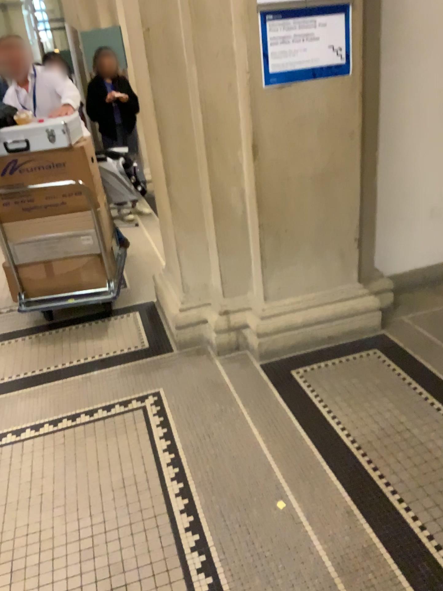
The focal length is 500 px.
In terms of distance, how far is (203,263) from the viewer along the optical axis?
8.69 ft

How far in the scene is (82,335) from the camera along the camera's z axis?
3059 millimetres

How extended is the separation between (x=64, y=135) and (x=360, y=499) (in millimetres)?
2318

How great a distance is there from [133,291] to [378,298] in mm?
1706

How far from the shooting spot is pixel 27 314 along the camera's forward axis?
3.21 metres

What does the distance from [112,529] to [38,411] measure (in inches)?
34.1

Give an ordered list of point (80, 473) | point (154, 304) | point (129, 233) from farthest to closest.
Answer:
point (129, 233), point (154, 304), point (80, 473)

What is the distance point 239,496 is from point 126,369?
107 centimetres

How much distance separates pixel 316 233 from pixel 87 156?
137 centimetres

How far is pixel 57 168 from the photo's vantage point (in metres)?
2.75

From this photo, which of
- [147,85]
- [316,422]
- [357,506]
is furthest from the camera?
[147,85]

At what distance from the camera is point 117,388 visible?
250 centimetres

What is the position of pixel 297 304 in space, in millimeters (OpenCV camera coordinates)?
(398, 49, 2589)

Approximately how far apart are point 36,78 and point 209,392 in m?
2.46

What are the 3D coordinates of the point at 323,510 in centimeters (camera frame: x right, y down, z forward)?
(35, 74, 171)

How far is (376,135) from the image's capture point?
265 centimetres

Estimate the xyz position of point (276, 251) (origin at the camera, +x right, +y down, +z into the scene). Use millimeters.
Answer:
(276, -218, 2474)

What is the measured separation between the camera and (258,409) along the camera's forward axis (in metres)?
2.25

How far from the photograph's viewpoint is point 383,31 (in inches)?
98.6

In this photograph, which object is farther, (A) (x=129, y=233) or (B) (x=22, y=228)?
(A) (x=129, y=233)

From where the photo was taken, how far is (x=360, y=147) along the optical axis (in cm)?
240

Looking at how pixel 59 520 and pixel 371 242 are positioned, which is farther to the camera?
pixel 371 242

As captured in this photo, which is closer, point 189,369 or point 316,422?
point 316,422
